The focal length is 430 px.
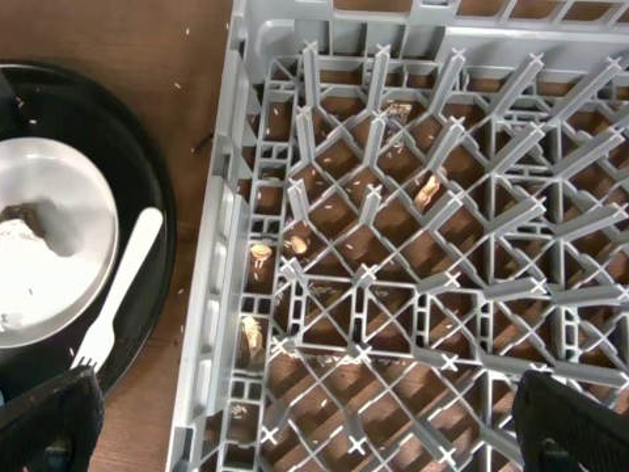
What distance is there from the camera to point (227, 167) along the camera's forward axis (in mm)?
301

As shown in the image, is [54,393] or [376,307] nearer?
[54,393]

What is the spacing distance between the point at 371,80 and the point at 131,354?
29.9 cm

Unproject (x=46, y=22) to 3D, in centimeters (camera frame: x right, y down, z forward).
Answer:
(-28.2, -22.4, 43.5)

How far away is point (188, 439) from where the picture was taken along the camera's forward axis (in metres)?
0.262

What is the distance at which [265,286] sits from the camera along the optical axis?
1.176 feet

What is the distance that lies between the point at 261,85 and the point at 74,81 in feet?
0.593

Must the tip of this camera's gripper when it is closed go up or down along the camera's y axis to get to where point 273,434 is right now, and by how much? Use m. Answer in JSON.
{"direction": "down", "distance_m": 0.084}

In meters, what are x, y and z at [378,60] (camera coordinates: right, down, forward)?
(0.047, -0.131, 0.320)

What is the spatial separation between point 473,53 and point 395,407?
0.307 meters

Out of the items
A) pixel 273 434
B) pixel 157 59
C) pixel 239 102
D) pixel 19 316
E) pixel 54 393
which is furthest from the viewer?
pixel 157 59

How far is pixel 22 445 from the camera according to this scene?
0.069 m

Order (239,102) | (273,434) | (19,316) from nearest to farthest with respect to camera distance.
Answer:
(273,434) → (239,102) → (19,316)

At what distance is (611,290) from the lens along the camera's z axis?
0.913 ft

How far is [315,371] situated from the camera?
34.4 centimetres

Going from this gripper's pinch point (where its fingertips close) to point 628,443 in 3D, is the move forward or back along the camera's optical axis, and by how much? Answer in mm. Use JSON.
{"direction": "back", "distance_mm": 30}

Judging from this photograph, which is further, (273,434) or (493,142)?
(493,142)

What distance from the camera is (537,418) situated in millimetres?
87

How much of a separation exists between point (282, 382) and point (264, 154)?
0.198 m

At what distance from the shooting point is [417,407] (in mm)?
340

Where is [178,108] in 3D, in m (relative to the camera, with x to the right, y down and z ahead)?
(-0.131, -0.123, 0.406)

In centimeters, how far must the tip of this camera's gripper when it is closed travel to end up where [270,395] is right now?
25.9

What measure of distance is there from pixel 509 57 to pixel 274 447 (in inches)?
15.07

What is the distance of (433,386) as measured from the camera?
343 millimetres

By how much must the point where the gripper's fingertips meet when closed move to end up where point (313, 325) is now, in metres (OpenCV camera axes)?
(0.002, 0.039, 0.254)

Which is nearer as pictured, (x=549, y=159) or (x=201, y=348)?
(x=201, y=348)
